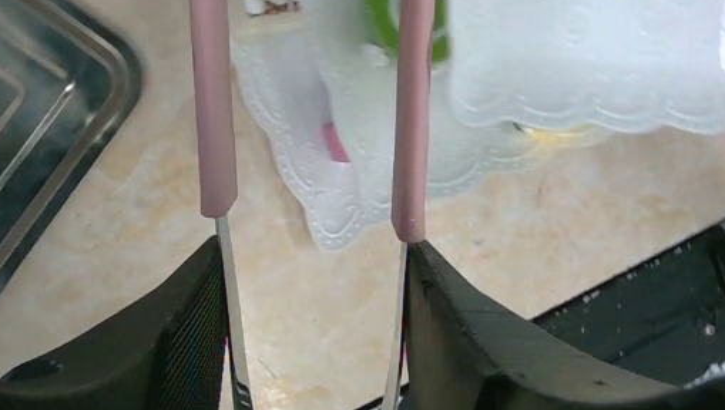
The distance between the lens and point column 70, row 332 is 41.2cm.
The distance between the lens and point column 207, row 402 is 11.3cm.
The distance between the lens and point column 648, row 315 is 55.2cm.
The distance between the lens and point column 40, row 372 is 7.0cm.
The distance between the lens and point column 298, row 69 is 44.1cm.
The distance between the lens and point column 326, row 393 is 47.2cm.
